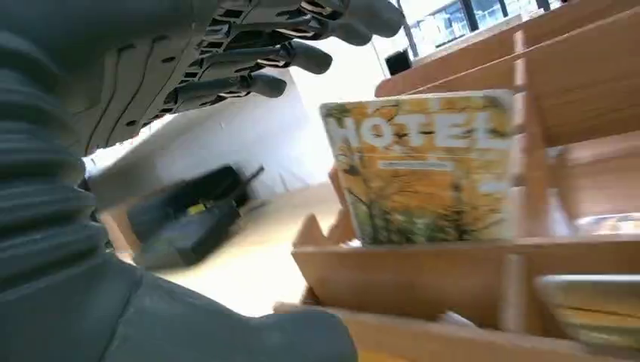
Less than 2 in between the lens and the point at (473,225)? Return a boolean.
false

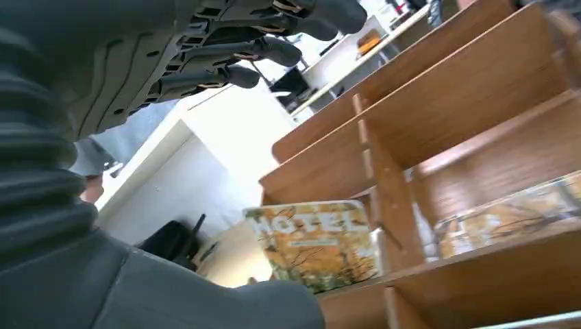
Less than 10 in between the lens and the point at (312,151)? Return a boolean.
true

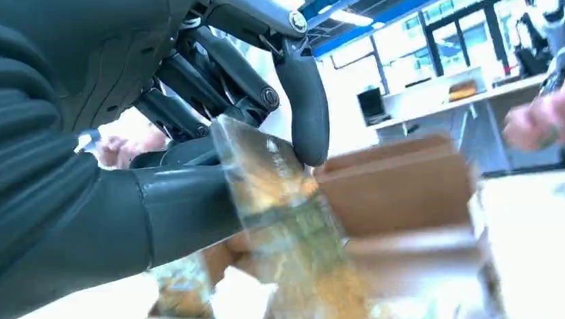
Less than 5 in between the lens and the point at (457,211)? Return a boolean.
false

